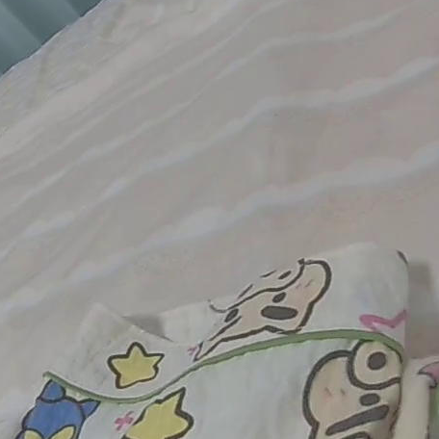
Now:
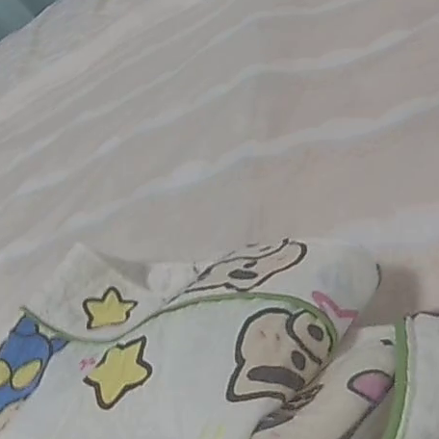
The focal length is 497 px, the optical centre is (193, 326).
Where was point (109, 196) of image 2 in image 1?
[118, 245]
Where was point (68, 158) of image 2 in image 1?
[76, 199]
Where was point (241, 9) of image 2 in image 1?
[252, 35]
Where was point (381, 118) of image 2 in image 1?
[415, 160]
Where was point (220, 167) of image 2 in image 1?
[238, 216]
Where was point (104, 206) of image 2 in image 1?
[113, 256]
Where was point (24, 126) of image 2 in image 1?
[31, 162]
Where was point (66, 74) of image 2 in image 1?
[74, 106]
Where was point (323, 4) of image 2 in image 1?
[341, 29]
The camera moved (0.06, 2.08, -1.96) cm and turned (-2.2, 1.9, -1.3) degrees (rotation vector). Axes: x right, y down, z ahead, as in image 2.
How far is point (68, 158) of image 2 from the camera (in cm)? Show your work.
Same point in image 1: (76, 199)
Lens distortion: too large to triangulate
Estimated depth ≈ 37.3 cm
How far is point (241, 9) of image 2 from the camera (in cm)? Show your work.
Same point in image 1: (252, 35)
Lens distortion: too large to triangulate
Estimated depth ≈ 36.2 cm
